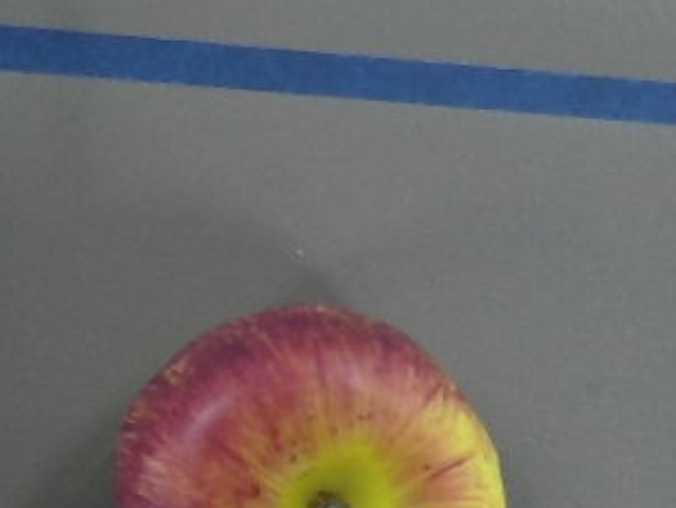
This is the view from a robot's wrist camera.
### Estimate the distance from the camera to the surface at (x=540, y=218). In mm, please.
230 mm.

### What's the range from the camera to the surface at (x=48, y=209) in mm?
213 mm.

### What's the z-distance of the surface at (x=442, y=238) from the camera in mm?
226 mm.

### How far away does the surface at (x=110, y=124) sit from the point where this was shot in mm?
216 mm.

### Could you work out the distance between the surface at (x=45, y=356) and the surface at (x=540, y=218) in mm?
110 mm.

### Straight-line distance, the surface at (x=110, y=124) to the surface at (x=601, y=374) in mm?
119 mm.

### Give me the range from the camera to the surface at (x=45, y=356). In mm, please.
212 mm.

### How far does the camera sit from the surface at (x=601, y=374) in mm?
230 mm.

